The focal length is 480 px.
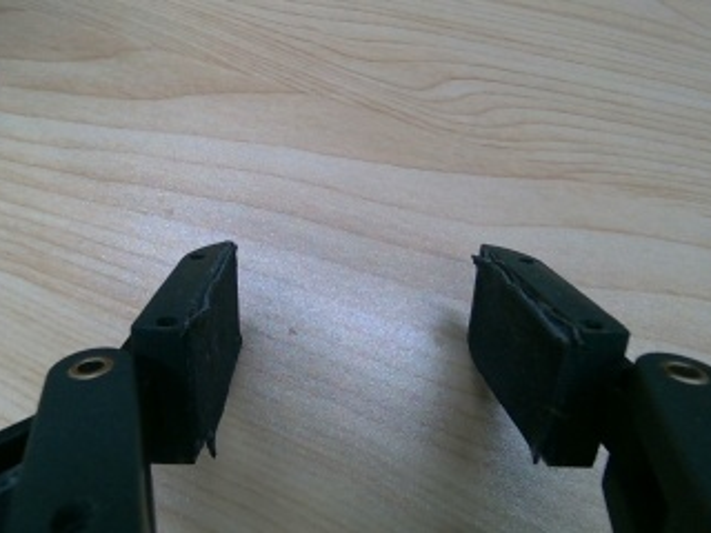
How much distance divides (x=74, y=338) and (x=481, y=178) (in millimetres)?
109

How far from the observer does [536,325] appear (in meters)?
0.07

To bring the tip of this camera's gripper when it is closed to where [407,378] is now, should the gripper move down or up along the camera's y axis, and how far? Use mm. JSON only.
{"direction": "down", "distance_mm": 18}

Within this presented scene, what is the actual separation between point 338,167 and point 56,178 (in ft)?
0.25

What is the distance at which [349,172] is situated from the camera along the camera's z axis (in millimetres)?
132

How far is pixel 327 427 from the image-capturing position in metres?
0.10

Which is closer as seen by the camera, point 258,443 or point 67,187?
point 258,443

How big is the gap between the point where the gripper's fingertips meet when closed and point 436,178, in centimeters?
4.2

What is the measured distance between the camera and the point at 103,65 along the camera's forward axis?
14.7cm

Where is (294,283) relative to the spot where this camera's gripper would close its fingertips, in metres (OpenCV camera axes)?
(-0.014, -0.003, 0.001)

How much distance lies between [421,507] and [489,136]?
3.93 inches

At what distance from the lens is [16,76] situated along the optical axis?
0.14 metres

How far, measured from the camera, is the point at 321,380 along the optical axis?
0.10 meters

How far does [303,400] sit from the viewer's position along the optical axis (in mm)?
101

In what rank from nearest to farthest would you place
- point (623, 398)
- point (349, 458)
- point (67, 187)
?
point (623, 398), point (349, 458), point (67, 187)

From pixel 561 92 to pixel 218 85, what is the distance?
4.14 inches

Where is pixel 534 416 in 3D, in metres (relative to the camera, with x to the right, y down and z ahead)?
(0.027, 0.023, 0.077)

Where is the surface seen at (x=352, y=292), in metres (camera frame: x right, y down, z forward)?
(-0.001, 0.006, 0.114)

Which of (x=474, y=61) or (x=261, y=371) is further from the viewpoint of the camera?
(x=474, y=61)

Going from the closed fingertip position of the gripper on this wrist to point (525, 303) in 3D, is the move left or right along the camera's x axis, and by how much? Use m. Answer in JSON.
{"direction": "right", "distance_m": 0.027}

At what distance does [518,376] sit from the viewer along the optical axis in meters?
0.08

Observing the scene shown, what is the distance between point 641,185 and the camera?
0.14m

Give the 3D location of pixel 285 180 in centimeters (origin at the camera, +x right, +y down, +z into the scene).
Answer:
(-1.9, -2.3, 12.9)

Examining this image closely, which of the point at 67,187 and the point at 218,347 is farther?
the point at 67,187

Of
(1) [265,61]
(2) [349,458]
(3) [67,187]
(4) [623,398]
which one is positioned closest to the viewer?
(4) [623,398]

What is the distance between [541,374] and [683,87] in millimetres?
132

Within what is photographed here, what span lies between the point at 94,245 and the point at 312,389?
6.5 centimetres
